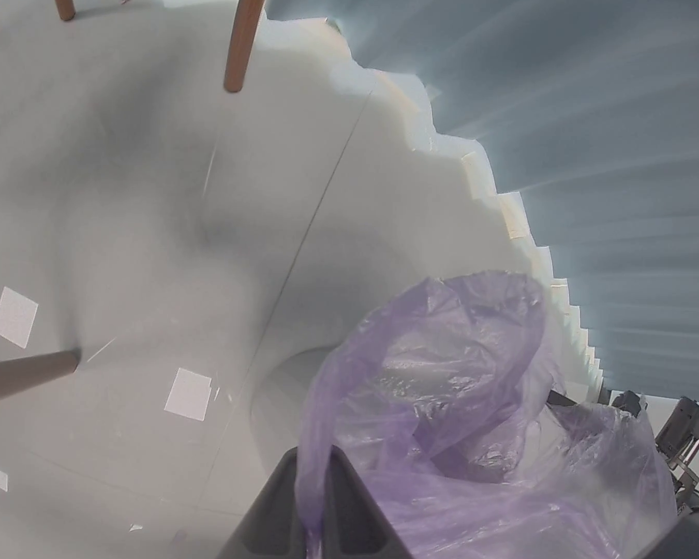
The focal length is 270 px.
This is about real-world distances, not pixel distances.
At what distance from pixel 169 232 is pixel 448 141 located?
23.25 inches

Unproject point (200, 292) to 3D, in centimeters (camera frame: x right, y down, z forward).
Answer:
(-17.8, 1.3, 29.0)

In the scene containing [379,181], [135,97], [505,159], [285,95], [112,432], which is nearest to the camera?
[112,432]

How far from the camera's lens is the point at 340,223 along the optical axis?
40.3cm

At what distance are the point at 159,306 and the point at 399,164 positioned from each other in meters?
0.454

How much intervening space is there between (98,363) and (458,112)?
0.675 metres

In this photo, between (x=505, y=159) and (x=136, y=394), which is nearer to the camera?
(x=136, y=394)

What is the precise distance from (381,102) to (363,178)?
0.621 feet

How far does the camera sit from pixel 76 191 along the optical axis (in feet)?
0.704

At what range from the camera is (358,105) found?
44.9 cm

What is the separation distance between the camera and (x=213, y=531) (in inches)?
9.98

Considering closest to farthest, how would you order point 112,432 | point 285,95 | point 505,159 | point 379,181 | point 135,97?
point 112,432 → point 135,97 → point 285,95 → point 379,181 → point 505,159

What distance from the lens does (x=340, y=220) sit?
403mm

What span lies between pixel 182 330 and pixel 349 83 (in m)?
0.500

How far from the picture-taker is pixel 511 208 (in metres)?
0.700

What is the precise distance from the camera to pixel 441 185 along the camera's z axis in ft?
1.777

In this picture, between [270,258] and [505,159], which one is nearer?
[270,258]

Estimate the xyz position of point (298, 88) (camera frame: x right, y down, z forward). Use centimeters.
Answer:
(-7.2, -31.6, 38.9)

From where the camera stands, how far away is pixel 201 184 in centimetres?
30.0

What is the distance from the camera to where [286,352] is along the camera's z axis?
342 mm

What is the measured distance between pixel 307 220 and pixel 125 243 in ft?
0.779

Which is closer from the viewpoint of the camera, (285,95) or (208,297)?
(208,297)

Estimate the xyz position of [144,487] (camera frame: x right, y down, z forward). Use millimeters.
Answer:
(-257, 265, 218)
